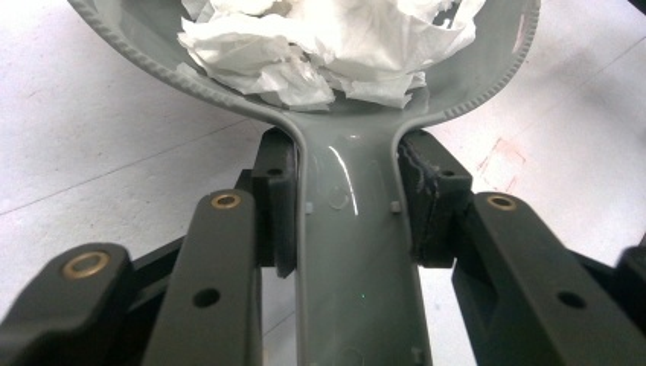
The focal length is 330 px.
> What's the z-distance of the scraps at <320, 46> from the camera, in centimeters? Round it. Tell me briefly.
The camera sees the scraps at <320, 46> at a depth of 10 centimeters.
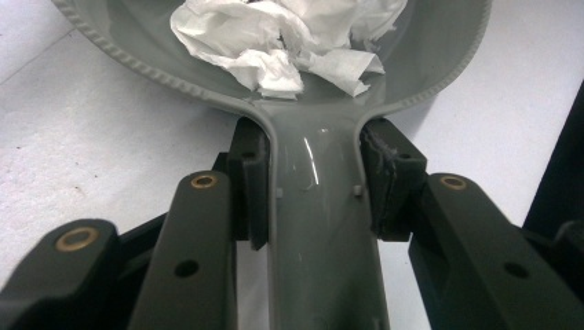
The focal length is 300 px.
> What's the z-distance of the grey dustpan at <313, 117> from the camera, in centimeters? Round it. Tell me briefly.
The camera sees the grey dustpan at <313, 117> at a depth of 10 centimeters.
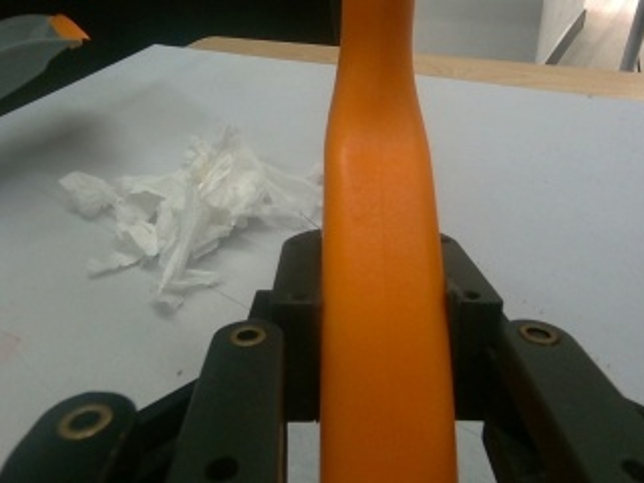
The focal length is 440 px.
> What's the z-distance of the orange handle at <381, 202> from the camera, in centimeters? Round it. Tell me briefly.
The camera sees the orange handle at <381, 202> at a depth of 8 centimeters.
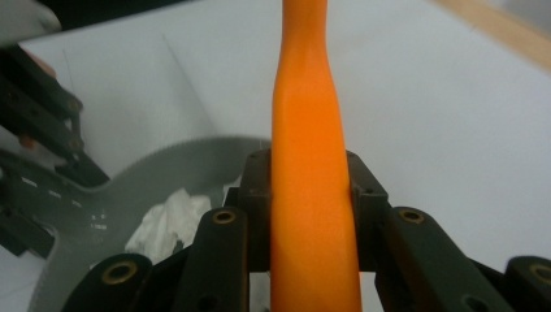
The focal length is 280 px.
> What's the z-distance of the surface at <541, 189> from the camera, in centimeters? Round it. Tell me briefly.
The camera sees the surface at <541, 189> at a depth of 20 centimeters.
